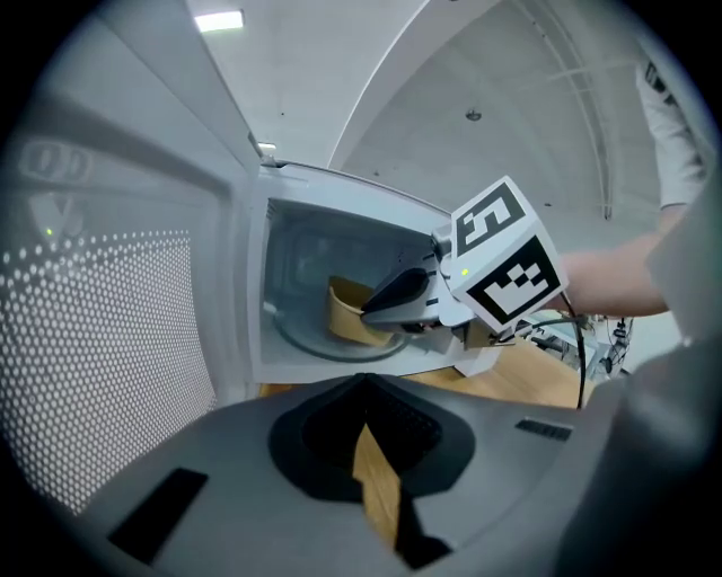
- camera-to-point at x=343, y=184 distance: 134 millimetres
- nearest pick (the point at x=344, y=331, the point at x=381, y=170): the point at x=344, y=331
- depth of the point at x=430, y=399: 75 millimetres
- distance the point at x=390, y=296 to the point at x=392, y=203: 105 millimetres
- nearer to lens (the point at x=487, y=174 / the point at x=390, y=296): the point at x=390, y=296
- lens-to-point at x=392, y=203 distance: 154 millimetres
